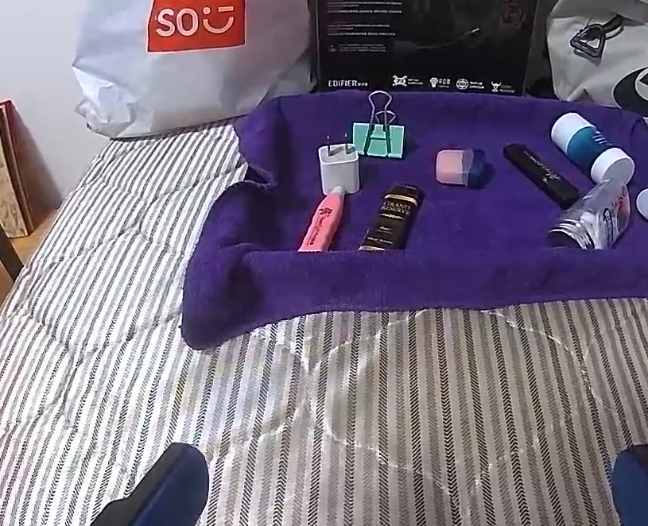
Prompt: Need depth of pixel (603, 127) from the camera. In m, please.
Response: 0.380 meters.

Prompt: Estimate the true distance between pixel (489, 131) and pixel (79, 482). In m, please.
Response: 0.403 meters.

Prompt: What's the front-to-back distance from pixel (609, 337) to pixel (489, 131), relative to the camera (m)?
Response: 0.154 meters.

Prompt: What's the distance from my viewpoint to pixel (287, 254) (m)?
Response: 0.269 meters.

Prompt: Checking: how far is pixel (478, 397) from my camera right now (m)?
Response: 0.233 meters.

Prompt: Given pixel (626, 92) and pixel (79, 482), return the one farther from the camera.
Response: Pixel (626, 92).

Prompt: Measure how far pixel (603, 127) and pixel (287, 254) are from each other. In m, please.
Response: 0.316 meters.

